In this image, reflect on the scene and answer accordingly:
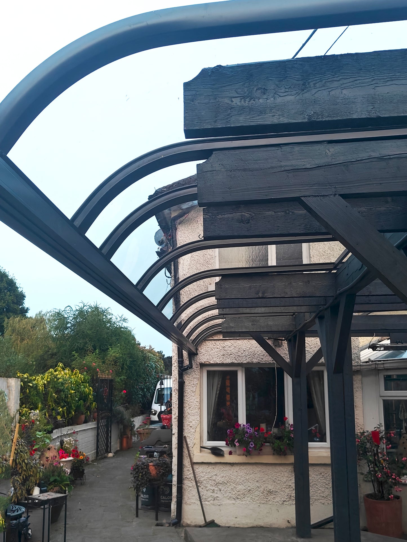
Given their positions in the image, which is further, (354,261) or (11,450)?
(11,450)

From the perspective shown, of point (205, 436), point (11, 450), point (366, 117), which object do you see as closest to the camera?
point (366, 117)

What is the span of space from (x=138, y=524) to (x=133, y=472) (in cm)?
87

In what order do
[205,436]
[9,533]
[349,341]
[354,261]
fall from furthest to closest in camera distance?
[205,436] > [9,533] > [349,341] > [354,261]

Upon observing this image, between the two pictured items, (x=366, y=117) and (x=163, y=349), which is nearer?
(x=366, y=117)

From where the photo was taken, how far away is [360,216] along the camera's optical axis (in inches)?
72.7

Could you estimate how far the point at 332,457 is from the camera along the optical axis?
398 cm

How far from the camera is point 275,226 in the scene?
262 cm

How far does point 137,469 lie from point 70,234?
6722 millimetres

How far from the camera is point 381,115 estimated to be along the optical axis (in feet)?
5.30

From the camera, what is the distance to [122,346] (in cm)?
1628

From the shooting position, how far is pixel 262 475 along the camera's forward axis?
6.92m

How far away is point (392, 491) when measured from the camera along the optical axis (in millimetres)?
6426

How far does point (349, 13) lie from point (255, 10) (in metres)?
0.27

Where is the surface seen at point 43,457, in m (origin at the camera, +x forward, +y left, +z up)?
(7.87, 2.71, -3.16)

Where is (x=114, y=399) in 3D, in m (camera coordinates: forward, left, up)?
(14.02, 2.69, -3.88)

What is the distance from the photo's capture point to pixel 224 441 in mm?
7348

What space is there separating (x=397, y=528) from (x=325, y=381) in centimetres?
216

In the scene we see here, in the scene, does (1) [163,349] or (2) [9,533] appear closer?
(2) [9,533]

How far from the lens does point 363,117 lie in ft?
5.33

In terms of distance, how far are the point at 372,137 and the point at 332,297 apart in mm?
2374

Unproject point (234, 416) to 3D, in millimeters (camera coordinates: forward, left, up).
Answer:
(7457, -497, -2337)

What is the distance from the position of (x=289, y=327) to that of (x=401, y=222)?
3.36 metres
